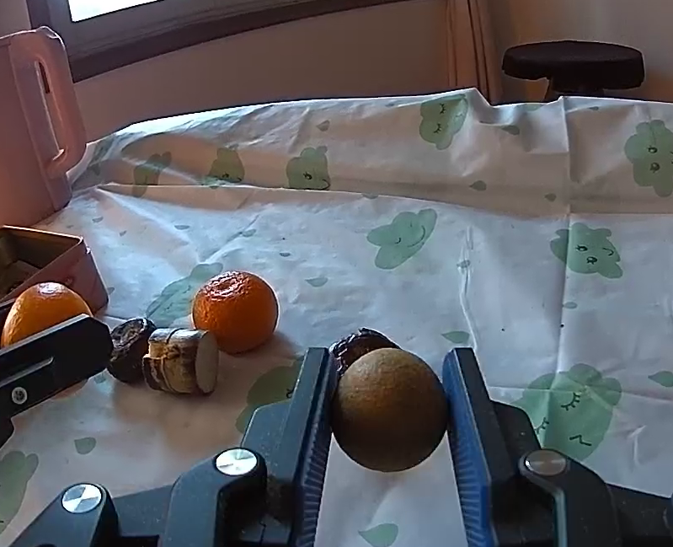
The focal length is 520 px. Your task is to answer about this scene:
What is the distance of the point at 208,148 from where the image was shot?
496 mm

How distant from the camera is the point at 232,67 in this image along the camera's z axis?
148.4 centimetres

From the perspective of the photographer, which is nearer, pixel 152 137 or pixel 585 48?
pixel 152 137

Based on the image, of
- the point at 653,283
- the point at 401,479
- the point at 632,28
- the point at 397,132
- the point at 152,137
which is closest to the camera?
the point at 401,479

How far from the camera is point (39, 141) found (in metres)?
0.50

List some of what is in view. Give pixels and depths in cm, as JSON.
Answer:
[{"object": "mandarin", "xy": [234, 309], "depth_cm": 26.1}, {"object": "orange", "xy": [41, 309], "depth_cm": 14.9}, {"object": "round brown-green fruit", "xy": [387, 410], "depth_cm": 10.3}, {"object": "dark fruit", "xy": [129, 347], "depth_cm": 25.5}]

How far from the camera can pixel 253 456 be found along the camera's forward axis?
0.08m

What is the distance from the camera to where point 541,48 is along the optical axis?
1.93 metres

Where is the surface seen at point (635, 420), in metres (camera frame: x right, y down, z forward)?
(0.121, 0.063, 0.182)

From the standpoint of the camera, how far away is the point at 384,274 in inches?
12.50

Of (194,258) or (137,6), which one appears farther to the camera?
(137,6)

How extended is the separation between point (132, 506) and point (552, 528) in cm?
6.7

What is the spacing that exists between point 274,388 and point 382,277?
4.10 inches

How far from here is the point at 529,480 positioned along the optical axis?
74mm

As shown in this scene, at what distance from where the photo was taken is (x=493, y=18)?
2.29 m

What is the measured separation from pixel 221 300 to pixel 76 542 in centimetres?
20.5

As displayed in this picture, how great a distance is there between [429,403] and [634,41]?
248.7 cm

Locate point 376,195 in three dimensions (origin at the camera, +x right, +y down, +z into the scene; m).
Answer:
(0.033, -0.063, 0.416)
